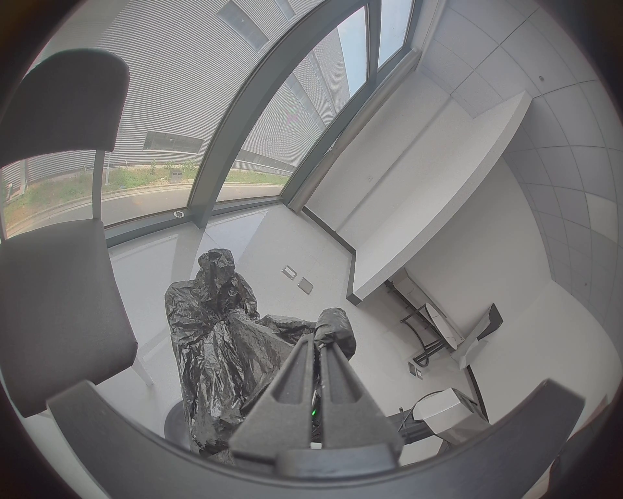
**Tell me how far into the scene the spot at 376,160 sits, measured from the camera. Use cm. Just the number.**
214.4

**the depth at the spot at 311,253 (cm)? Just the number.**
181.4

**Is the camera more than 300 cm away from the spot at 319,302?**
No

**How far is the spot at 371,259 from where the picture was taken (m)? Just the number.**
1.812

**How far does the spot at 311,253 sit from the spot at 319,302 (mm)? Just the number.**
649

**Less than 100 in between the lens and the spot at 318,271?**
Yes

